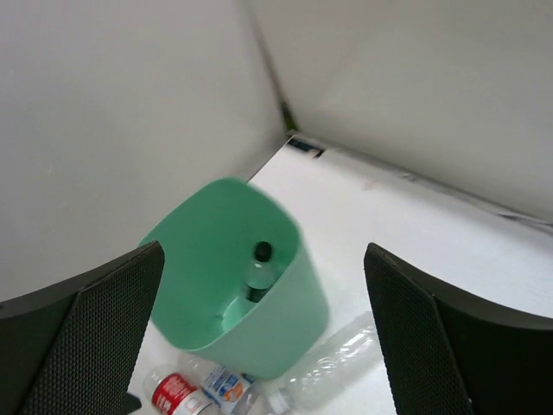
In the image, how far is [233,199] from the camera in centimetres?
51.6

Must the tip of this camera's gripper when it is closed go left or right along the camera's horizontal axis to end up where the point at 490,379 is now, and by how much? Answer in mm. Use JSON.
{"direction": "right", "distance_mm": 47}

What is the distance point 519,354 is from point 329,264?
0.603 m

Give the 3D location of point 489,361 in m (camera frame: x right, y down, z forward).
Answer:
(0.040, 0.028, 0.063)

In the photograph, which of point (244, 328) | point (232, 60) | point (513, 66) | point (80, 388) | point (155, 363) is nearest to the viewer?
point (80, 388)

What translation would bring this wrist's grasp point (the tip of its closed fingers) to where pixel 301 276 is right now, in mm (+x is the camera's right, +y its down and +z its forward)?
(37, 61, 266)

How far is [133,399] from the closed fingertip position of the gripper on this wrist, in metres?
0.378

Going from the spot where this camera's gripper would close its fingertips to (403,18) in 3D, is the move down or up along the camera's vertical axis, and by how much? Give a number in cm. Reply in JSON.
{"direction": "up", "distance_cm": 29.0}

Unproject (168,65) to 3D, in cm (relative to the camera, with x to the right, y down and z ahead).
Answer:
(-19.8, -27.0, 61.6)

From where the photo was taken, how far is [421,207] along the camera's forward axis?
663 millimetres

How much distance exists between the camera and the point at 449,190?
666 millimetres

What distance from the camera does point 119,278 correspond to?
111mm

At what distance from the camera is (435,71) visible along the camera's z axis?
50.2cm

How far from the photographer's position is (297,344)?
0.521 metres

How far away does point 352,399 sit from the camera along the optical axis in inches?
20.08

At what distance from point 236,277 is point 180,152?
0.952 ft

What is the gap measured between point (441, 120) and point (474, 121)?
2.21 inches

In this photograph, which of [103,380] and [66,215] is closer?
[103,380]

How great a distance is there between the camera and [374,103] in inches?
25.22

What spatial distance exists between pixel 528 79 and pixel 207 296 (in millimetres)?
575

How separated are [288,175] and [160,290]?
44.0 cm

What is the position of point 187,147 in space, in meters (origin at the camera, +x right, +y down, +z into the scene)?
(-0.191, -0.140, 0.727)

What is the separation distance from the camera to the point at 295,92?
2.583 feet

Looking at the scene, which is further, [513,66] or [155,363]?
[155,363]

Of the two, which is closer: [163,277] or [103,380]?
[103,380]

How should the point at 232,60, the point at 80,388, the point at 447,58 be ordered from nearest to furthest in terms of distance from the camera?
the point at 80,388 < the point at 447,58 < the point at 232,60

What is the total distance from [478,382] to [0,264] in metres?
0.714
